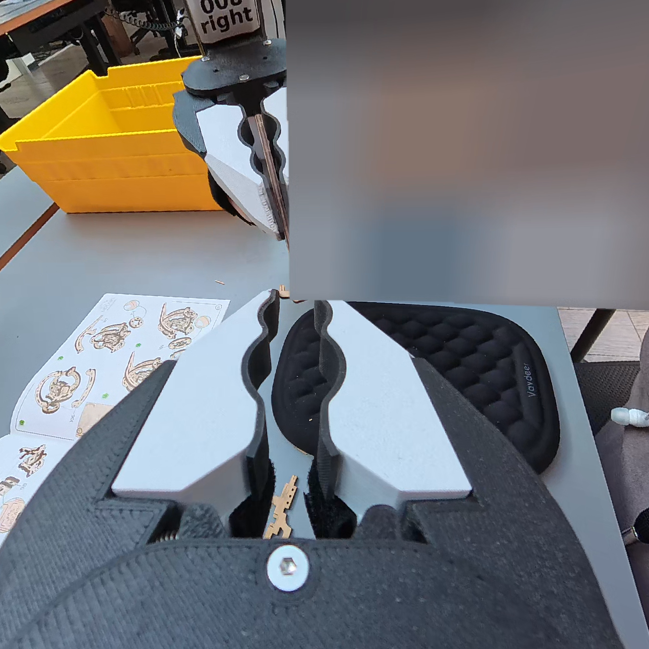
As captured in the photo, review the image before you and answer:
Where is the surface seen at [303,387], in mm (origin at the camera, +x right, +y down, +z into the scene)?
(-17, 44, 249)

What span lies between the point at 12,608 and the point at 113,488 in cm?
1.9

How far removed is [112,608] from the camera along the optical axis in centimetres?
4.5

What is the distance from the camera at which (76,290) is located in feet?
1.17

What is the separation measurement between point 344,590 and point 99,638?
31 millimetres

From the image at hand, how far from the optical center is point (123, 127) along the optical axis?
0.54m

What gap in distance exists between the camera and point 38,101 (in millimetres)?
3188

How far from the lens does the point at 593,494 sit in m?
0.21

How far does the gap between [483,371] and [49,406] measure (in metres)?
0.33

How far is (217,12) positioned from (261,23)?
3.0 cm

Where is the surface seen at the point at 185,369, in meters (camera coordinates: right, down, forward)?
(-0.037, 0.012, 0.089)

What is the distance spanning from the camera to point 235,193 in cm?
16.7

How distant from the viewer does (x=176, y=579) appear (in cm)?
4.8

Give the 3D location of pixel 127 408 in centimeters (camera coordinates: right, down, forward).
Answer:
(-4.5, 1.9, 7.7)

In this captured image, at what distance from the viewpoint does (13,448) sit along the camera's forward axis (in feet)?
0.81

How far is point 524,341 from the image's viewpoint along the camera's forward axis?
0.26 meters

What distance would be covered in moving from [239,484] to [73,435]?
25.8cm
